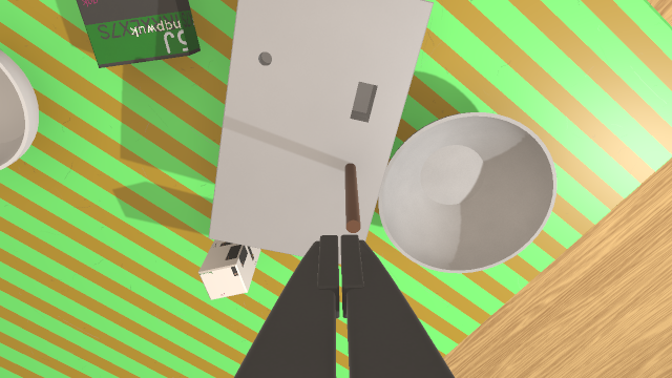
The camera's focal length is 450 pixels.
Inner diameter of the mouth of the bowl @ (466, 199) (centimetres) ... 10.1 cm
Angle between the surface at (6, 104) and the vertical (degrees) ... 90 degrees
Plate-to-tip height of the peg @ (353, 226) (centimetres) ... 6.3 cm
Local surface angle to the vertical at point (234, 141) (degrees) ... 90 degrees
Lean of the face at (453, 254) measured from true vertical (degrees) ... 31 degrees
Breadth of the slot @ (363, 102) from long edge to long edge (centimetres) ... 0.9 cm
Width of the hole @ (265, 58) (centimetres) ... 0.6 cm
